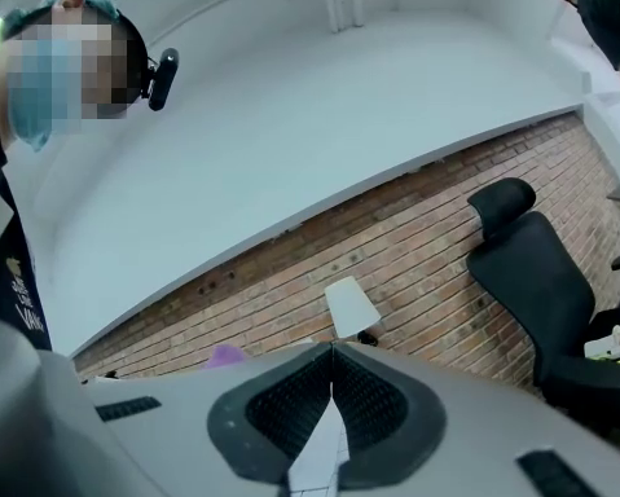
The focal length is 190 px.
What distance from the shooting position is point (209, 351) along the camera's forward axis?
836 millimetres

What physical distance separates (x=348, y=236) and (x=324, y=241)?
10.6 centimetres

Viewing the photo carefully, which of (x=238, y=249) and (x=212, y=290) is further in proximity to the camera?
(x=212, y=290)

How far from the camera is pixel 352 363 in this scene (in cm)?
8.4

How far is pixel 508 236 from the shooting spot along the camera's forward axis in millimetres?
537

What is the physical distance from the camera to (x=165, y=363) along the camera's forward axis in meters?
0.885

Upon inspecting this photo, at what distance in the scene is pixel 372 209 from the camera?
2.627 ft

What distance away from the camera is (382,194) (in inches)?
31.61

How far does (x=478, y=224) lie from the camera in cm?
67.0

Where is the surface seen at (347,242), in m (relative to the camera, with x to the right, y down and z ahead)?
(0.155, -0.024, 0.794)

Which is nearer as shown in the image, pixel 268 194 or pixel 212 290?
pixel 268 194

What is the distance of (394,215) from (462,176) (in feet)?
1.358

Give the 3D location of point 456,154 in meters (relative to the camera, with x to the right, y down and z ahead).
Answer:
(0.716, -0.471, 0.758)

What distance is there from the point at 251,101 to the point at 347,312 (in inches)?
47.06

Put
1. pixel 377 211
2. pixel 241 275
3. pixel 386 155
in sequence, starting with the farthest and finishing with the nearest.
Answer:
pixel 241 275, pixel 377 211, pixel 386 155

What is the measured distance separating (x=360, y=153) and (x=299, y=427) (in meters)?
0.823

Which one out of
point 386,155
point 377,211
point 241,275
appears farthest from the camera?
point 241,275

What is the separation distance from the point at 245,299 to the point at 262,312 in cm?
10.0

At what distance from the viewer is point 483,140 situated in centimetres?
67.3

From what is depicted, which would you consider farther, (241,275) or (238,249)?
(241,275)

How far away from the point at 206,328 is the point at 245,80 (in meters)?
1.487

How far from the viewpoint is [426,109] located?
0.701m

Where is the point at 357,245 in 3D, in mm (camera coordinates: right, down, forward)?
(196, -13, 782)
